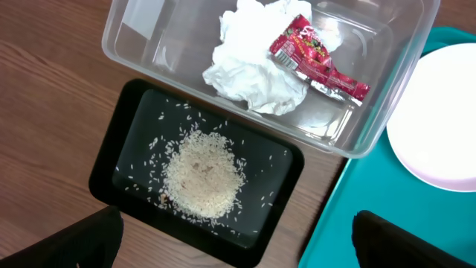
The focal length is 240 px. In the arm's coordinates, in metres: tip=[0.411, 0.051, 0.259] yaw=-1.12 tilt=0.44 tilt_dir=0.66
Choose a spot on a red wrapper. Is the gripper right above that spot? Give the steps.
Red wrapper: pixel (298, 49)
Spot straight below the gripper: (255, 153)
Error right in the image ≈ 0.055 m
Error up in the image ≈ 0.141 m
Image right, in the arm's axes = (cos(yaw), sin(yaw)) = (cos(-1.12), sin(-1.12)) = (0.436, -0.900)
Image up, in the arm's axes = (-sin(yaw), cos(yaw)) = (0.900, 0.436)
Move = error right × image right + error up × image up = 0.055 × (0.436, -0.900) + 0.141 × (0.900, 0.436) = (0.151, 0.012) m
New position = tip + move = (0.411, 0.051) + (0.151, 0.012) = (0.562, 0.063) m
Length of the move = √(0.151² + 0.012²) = 0.151 m
Lined up (within 0.02 m)? 0.151 ≥ 0.02, so no
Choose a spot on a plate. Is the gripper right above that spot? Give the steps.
Plate: pixel (432, 123)
Spot straight below the gripper: (255, 153)
Error right in the image ≈ 0.239 m
Error up in the image ≈ 0.048 m
Image right, in the arm's axes = (cos(yaw), sin(yaw)) = (cos(-1.12), sin(-1.12)) = (0.436, -0.900)
Image up, in the arm's axes = (-sin(yaw), cos(yaw)) = (0.900, 0.436)
Move = error right × image right + error up × image up = 0.239 × (0.436, -0.900) + 0.048 × (0.900, 0.436) = (0.147, -0.194) m
New position = tip + move = (0.411, 0.051) + (0.147, -0.194) = (0.558, -0.143) m
Length of the move = √(0.147² + (-0.194)²) = 0.243 m
Lined up (within 0.02 m)? 0.243 ≥ 0.02, so no
